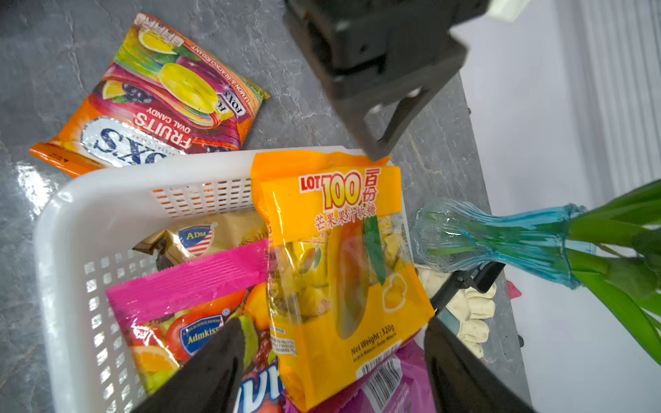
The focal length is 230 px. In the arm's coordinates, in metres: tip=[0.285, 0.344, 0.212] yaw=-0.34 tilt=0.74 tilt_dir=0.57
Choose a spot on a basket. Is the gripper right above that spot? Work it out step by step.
Basket: at (113, 205)
Spot straight below the gripper: (282, 292)
Gap right in the image ≈ -0.098 m
Gap up in the image ≈ 0.052 m
Image right, in the arm's axes = (cos(yaw), sin(yaw)) = (cos(-0.34), sin(-0.34)) = (0.943, -0.333)
Image up, in the arm's axes = (-sin(yaw), cos(yaw)) = (0.333, 0.943)
Move = gap right × image right + gap up × image up = -0.098 × (0.943, -0.333) + 0.052 × (0.333, 0.943) = (-0.075, 0.082) m
New position = tip + move = (0.285, 0.344) + (-0.075, 0.082) = (0.210, 0.426) m
Length of the move = √((-0.075)² + 0.082²) = 0.111 m
Lined up (within 0.02 m)? 0.111 ≥ 0.02, so no
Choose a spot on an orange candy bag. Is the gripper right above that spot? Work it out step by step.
Orange candy bag: at (349, 304)
Spot straight below the gripper: (282, 292)
Gap right in the image ≈ 0.051 m
Gap up in the image ≈ -0.014 m
Image right, in the arm's axes = (cos(yaw), sin(yaw)) = (cos(-0.34), sin(-0.34)) = (0.943, -0.333)
Image up, in the arm's axes = (-sin(yaw), cos(yaw)) = (0.333, 0.943)
Move = gap right × image right + gap up × image up = 0.051 × (0.943, -0.333) + (-0.014) × (0.333, 0.943) = (0.043, -0.030) m
New position = tip + move = (0.285, 0.344) + (0.043, -0.030) = (0.328, 0.314) m
Length of the move = √(0.043² + (-0.030)²) = 0.052 m
Lined up (within 0.02 m)? 0.052 ≥ 0.02, so no
